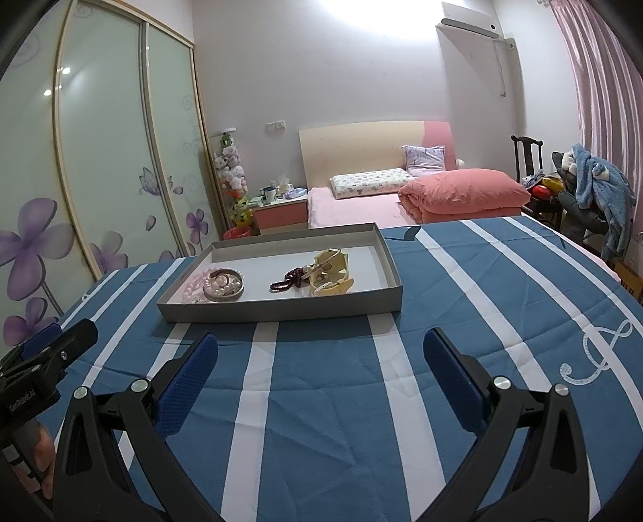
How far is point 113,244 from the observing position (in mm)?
914

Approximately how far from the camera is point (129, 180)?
1039mm

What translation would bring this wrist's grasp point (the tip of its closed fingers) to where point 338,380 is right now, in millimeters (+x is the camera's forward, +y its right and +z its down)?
(76, 14, 71)

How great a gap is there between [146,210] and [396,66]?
94.72 inches

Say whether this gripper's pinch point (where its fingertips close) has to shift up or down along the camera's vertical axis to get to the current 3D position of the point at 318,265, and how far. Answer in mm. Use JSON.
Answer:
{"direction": "up", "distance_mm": 30}

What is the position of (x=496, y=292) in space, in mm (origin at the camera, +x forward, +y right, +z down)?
(262, 229, 42)

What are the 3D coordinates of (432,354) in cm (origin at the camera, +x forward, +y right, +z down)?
(9.6, 4.9, 4.1)

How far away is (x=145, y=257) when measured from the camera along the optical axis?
3.835 feet

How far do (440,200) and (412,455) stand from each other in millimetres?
1159

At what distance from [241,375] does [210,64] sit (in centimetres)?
266.7

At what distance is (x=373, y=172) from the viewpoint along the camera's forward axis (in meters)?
2.066

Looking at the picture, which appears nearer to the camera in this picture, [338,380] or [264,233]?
[338,380]

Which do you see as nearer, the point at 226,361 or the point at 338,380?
the point at 338,380

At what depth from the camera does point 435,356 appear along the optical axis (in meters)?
0.093

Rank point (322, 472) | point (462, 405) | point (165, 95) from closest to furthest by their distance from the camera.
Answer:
point (462, 405) < point (322, 472) < point (165, 95)

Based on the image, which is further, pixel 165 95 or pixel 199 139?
pixel 199 139

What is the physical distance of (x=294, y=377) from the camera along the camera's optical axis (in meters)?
0.214

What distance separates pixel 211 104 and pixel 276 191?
1.126 m

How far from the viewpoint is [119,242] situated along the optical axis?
96.1cm

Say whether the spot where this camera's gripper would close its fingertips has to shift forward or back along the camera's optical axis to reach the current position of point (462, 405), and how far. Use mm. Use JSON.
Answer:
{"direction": "back", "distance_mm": 64}

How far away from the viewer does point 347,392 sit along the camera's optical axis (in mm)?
191

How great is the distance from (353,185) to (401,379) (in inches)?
69.94

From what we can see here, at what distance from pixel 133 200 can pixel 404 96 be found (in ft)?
7.742

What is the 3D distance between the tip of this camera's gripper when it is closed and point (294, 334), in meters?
0.149

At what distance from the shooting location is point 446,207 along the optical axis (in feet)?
3.547

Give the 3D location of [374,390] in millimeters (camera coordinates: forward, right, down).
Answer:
(189, 46, 111)

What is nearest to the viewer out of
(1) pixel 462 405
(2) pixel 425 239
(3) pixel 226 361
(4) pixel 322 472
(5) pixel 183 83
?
(1) pixel 462 405
